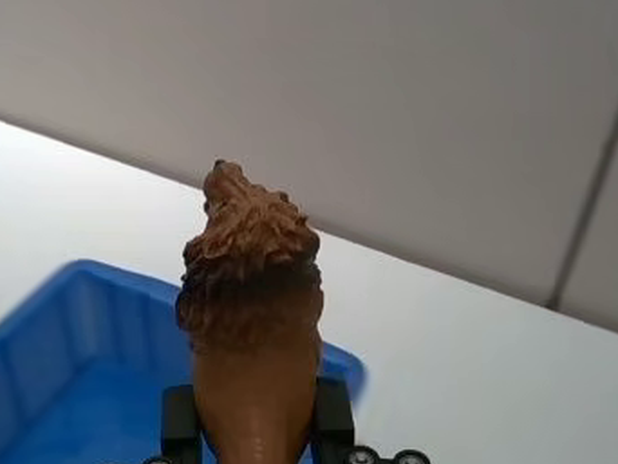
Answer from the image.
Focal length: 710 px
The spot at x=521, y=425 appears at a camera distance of 0.413 m.
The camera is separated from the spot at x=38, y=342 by 0.366 m.
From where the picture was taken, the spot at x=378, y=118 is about 0.483 m away.
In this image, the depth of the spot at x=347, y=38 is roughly 0.465 m.
